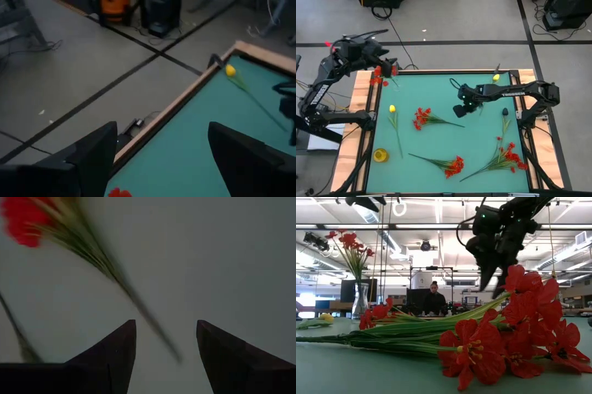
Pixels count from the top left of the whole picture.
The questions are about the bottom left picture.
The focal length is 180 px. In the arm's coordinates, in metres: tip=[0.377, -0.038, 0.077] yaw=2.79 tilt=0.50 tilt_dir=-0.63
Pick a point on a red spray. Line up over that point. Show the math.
Red spray: pixel (21, 216)
Going straight down, the gripper lands at: (198, 299)
Error right in the image ≈ -0.217 m
Error up in the image ≈ 0.091 m
Image right, in the arm's axes = (cos(yaw), sin(yaw)) = (cos(2.79), sin(2.79)) = (-0.939, 0.344)
Image up, in the arm's axes = (-sin(yaw), cos(yaw)) = (-0.344, -0.939)
Move = error right * image right + error up * image up = -0.217 * (-0.939, 0.344) + 0.091 * (-0.344, -0.939) = (0.172, -0.160) m
New position = tip + move = (0.377, -0.038) + (0.172, -0.160) = (0.549, -0.198) m
Length of the move = sqrt(0.172^2 + (-0.160)^2) = 0.235 m
Lined up before moving (within 0.02 m)? 0.235 >= 0.02, so no
